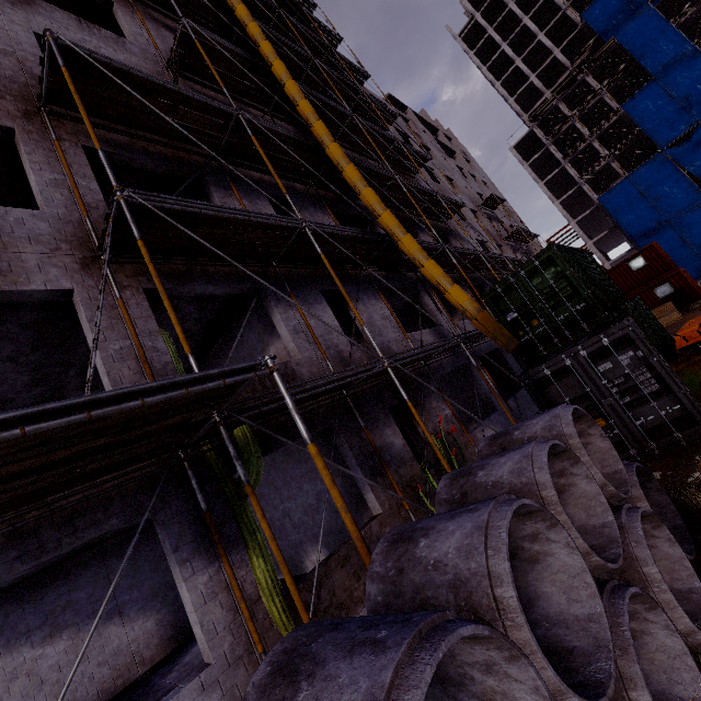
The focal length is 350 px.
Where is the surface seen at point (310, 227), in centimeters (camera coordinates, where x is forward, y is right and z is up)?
(870, -99, 306)

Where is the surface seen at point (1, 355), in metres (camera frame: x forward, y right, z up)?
(7.34, -7.31, -0.10)

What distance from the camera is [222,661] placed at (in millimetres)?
4766

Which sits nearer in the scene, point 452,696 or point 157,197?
point 452,696

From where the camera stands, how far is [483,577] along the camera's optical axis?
212 cm

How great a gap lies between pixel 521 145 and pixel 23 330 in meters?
69.9

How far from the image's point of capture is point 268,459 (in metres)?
10.9

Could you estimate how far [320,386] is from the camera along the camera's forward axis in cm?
664

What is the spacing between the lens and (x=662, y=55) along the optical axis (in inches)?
1703

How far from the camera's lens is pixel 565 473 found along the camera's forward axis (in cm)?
382

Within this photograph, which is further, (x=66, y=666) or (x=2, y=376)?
(x=66, y=666)

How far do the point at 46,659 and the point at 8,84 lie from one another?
1361cm

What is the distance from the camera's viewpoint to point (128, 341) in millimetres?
6234

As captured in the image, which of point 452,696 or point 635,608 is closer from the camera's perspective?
point 452,696

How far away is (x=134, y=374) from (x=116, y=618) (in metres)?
8.86

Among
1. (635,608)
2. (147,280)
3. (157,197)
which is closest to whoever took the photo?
(635,608)

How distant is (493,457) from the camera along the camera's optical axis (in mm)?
3758

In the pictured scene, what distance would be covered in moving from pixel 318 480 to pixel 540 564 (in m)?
7.33

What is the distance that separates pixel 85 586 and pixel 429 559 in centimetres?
1224

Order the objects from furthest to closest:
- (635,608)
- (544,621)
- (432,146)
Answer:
(432,146)
(635,608)
(544,621)

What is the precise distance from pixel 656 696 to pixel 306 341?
7.81 m

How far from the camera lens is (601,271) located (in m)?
13.3

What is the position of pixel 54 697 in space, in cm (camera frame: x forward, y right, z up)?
(868, -734, -858)
